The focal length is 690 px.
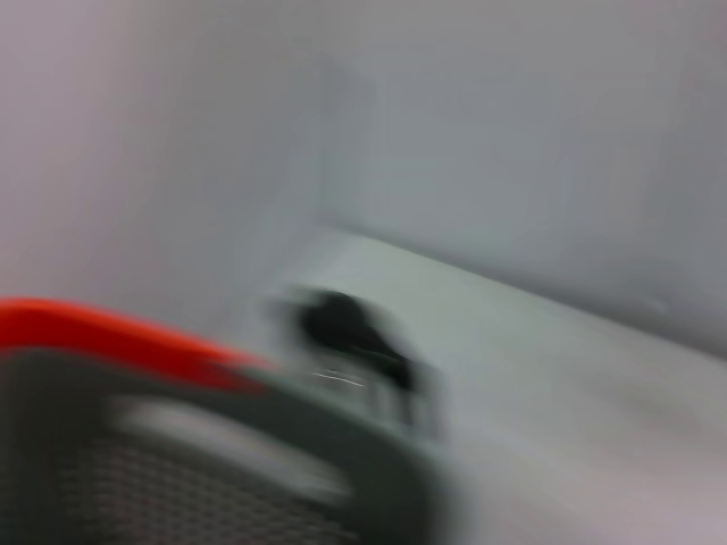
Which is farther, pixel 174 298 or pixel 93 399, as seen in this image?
pixel 174 298

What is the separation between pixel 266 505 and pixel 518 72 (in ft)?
1.959

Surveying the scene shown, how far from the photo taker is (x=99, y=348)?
33.7cm

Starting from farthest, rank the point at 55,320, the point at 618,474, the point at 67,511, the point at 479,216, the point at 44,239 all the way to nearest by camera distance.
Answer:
the point at 479,216, the point at 618,474, the point at 44,239, the point at 67,511, the point at 55,320

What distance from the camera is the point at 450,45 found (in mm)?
786

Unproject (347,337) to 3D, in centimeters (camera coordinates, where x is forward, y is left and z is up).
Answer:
(49.5, 0.6, -4.4)

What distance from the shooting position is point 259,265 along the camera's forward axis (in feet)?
2.588

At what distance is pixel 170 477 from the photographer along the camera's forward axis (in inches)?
14.31

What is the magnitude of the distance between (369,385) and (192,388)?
7.98 inches

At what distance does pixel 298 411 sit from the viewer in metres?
0.316

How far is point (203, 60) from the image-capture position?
59.7cm

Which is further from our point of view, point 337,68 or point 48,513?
point 337,68

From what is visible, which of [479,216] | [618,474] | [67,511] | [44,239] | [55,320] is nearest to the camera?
[55,320]

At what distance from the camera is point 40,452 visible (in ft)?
1.229

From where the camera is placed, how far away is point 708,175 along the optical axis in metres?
0.783

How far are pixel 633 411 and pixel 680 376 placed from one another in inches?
4.31

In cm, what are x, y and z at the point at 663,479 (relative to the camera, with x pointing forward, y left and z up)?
(61.3, -27.0, -17.8)

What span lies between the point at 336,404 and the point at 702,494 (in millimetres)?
444

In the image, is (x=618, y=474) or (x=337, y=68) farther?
(x=337, y=68)

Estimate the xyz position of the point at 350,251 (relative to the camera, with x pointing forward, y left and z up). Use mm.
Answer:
(854, 6, 31)

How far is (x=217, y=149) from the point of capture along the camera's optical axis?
65.8 cm

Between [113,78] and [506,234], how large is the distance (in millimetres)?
536

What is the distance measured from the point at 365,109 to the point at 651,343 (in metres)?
0.434
